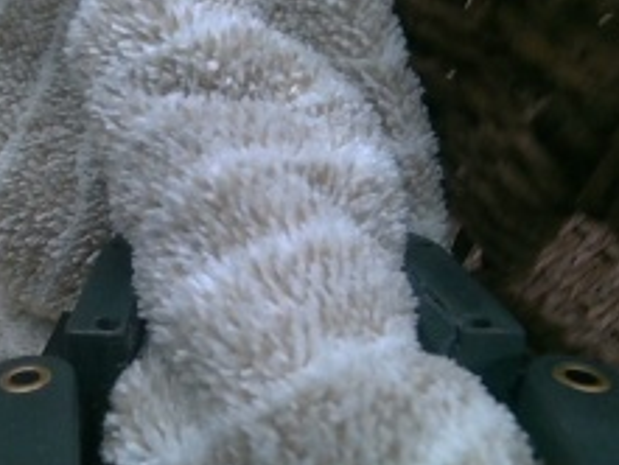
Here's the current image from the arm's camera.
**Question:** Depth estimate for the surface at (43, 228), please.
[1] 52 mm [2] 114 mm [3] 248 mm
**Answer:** 2

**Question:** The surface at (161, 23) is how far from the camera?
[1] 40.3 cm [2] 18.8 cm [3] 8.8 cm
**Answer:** 3

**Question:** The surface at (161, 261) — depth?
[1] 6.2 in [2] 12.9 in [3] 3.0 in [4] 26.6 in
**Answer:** 3

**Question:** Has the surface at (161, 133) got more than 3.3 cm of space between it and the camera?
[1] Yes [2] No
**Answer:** 1

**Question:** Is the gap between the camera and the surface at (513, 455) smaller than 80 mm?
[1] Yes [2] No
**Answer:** 1

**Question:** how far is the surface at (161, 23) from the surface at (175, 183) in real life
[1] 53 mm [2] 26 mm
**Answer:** 2

